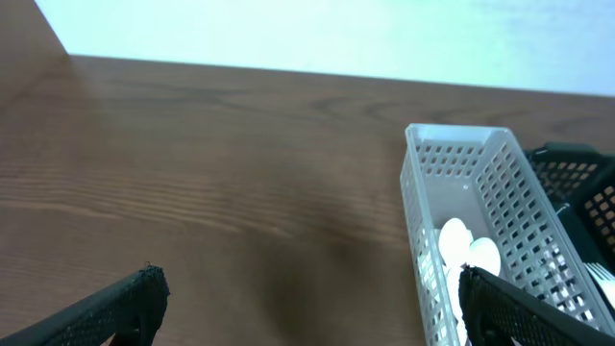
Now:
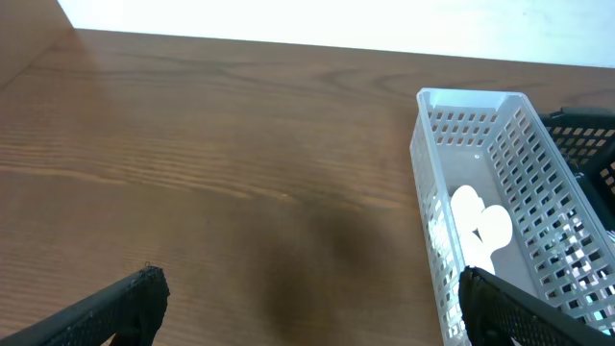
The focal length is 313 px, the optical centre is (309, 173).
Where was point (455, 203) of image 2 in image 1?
[444, 236]
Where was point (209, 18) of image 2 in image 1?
[202, 46]
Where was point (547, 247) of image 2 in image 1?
[534, 283]
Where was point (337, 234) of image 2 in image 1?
[329, 269]
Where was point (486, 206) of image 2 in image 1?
[475, 238]
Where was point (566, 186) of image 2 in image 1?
[550, 226]
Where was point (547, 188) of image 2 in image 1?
[532, 226]
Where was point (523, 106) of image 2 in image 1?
[508, 141]
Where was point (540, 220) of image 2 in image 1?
[526, 256]
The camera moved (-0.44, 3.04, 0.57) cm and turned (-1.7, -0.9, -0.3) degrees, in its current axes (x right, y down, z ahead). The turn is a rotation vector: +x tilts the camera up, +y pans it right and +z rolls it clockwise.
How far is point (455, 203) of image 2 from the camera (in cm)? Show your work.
Match in image 1: (444, 236)
Lens distortion: small
Corrected for the turn = (444, 236) rotated by (1.7, 0.9, 0.3) degrees = (449, 228)
Shift in y = 228 − 203 = 25 px
Pixels from centre = 228 − 173 = 55 px
Depth = (focal length × move down − pixels from centre × move ahead) / shift = (313 × 3.04 − 55 × 0.57) / 25 = (951.52 − 31.35) / 25 = 920.17 / 25 = 36.8 cm
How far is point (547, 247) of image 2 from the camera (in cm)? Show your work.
Match in image 1: (534, 283)
Lens distortion: small
Corrected for the turn = (534, 283) rotated by (1.7, 0.9, 0.3) degrees = (539, 275)
Shift in y = 275 − 247 = 28 px
Pixels from centre = 275 − 173 = 102 px
Depth = (focal length × move down − pixels from centre × move ahead) / shift = (313 × 3.04 − 102 × 0.57) / 28 = (951.52 − 58.14) / 28 = 893.38 / 28 = 31.9 cm
